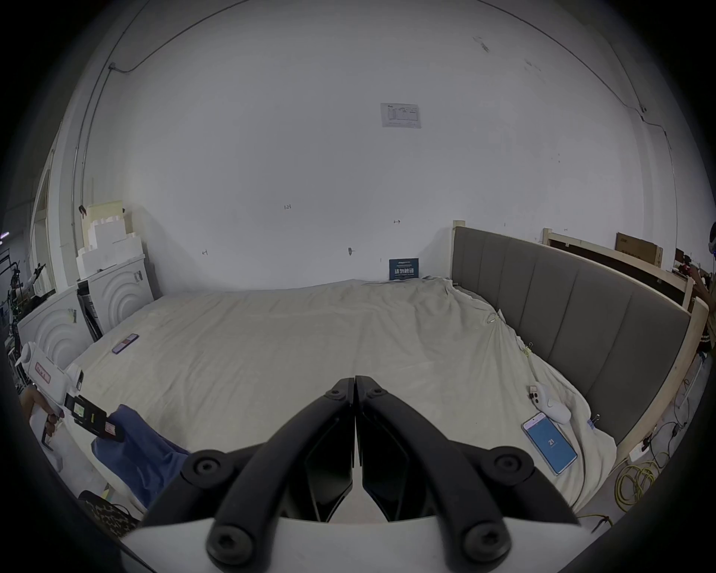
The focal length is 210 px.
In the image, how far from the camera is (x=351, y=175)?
106.2 cm

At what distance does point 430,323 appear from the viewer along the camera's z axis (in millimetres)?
696

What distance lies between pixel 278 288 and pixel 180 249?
0.842m

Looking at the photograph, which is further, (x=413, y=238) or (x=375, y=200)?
(x=413, y=238)

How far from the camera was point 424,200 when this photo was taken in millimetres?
1113

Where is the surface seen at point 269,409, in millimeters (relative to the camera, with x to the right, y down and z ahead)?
(-206, 281, 409)

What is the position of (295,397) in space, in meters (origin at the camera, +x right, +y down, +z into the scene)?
(-0.150, 0.263, 0.447)

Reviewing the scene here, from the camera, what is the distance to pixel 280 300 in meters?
1.014

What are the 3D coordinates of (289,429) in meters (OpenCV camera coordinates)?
(-0.024, 0.049, 0.060)

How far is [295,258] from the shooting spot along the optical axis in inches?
47.79

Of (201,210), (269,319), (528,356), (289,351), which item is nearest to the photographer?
(528,356)

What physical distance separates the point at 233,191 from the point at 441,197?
124.5cm

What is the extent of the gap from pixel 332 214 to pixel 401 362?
889 millimetres

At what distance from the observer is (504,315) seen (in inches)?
24.63

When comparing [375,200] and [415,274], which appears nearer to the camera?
[375,200]

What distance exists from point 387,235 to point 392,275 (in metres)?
0.236

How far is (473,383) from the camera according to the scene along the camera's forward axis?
1.408ft

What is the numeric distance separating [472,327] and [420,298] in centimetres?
30.6

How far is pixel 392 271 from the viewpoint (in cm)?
124.9

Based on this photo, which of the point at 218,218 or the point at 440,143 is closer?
the point at 440,143

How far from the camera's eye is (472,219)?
1144mm

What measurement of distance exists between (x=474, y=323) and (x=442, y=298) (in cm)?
23.4

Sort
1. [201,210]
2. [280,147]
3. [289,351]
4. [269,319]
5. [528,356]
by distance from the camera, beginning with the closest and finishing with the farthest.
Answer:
[528,356], [289,351], [269,319], [280,147], [201,210]
